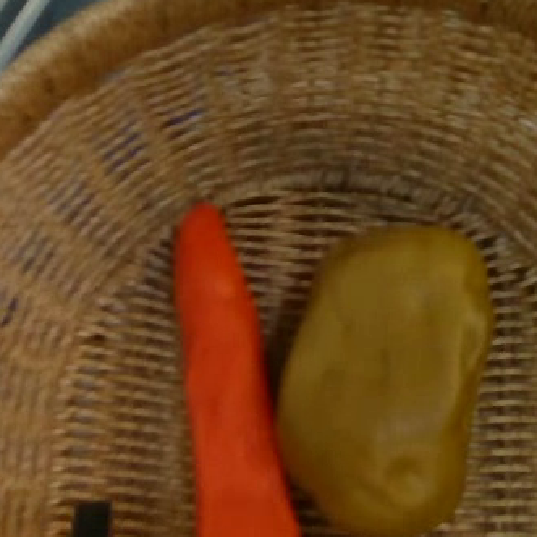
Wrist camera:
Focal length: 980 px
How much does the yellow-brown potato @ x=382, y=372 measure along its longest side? 9.0 cm.
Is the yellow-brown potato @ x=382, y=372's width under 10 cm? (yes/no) Yes.
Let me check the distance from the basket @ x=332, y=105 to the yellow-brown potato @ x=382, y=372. 10.7 cm.
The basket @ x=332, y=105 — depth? 33.0 cm.
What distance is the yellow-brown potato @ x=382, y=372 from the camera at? 27.2 cm.
